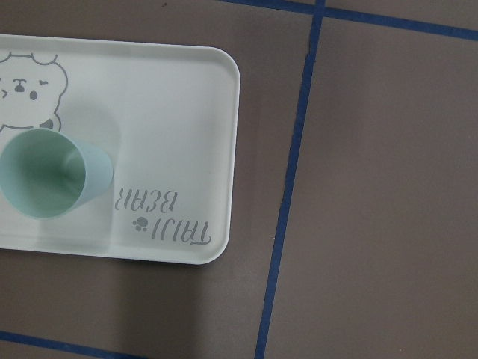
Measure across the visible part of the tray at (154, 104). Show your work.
Actual size ≈ 22.5 cm
Edge pixels: (108, 257), (121, 42)
Size in pixels = √((121 − 108)² + (257 − 42)²) = 215 px
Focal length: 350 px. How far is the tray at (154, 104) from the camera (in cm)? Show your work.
Distance = focal length × actual size / size in pixels = 350 × 22.5 / 215 = 36.6 cm
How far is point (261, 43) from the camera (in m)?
0.358
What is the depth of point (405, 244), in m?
0.364
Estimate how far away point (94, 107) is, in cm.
36.4
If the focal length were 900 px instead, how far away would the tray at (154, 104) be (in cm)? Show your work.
Distance = focal length × actual size / size in pixels = 900 × 22.5 / 215 = 94.2 cm
